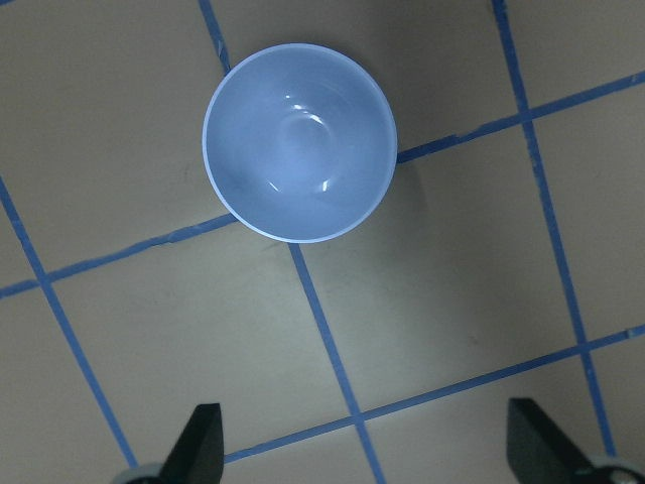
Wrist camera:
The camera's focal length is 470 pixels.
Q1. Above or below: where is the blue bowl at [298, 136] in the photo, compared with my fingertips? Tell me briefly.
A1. In the photo, the blue bowl at [298, 136] is above the fingertips.

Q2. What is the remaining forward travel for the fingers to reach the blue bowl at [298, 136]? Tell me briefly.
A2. Around 274 mm forward.

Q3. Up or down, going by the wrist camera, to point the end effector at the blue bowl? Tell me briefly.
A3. Needs to go up.

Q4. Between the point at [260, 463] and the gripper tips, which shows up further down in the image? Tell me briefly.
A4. The point at [260, 463] is further down in the image.

